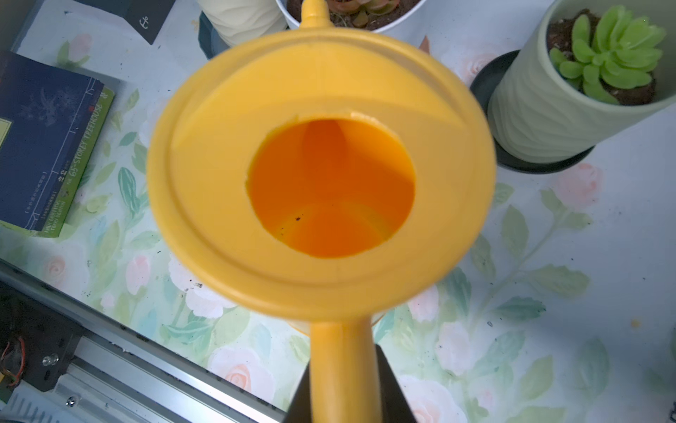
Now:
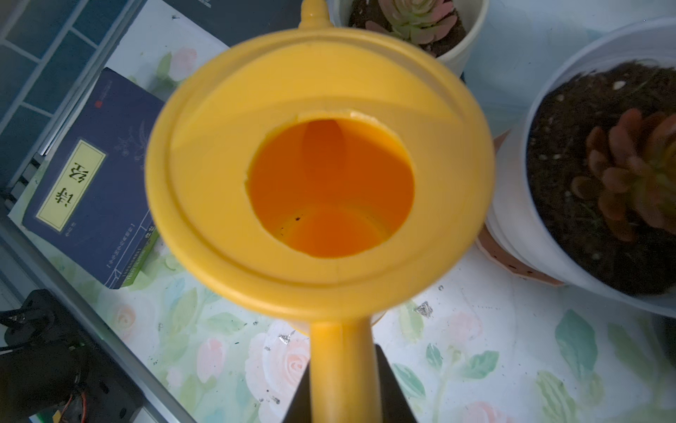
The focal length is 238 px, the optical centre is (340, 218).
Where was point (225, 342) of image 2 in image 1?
[148, 254]
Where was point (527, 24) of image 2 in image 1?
out of view
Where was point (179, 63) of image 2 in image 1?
[76, 47]
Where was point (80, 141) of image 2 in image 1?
out of view
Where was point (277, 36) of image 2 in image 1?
moved
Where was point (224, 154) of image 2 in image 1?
moved
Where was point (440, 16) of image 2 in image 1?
out of view
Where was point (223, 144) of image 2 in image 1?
moved
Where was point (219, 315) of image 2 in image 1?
[141, 235]
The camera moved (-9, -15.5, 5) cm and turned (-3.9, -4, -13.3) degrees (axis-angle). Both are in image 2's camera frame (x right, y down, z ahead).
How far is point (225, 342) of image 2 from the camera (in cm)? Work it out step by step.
Same point in image 1: (148, 254)
Lens distortion: small, but non-square pixels can throw off triangulation
Depth ≈ 25.4 cm
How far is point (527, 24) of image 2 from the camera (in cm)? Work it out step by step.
Same point in image 1: out of view, so can't triangulate
Depth ≈ 24.5 cm
